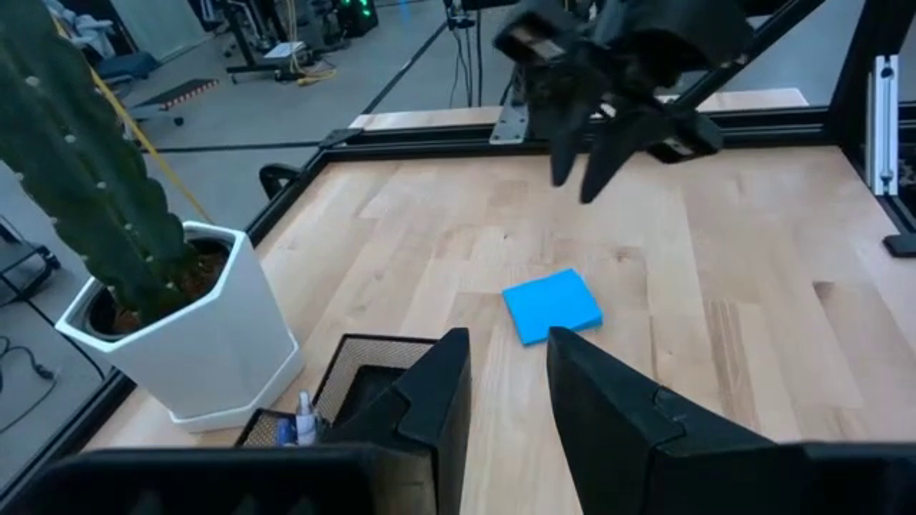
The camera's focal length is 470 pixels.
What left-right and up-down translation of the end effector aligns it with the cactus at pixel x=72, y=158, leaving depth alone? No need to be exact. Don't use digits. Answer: twenty-four centimetres to the left, two centimetres up
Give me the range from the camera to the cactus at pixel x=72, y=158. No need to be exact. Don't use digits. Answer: twenty-seven centimetres
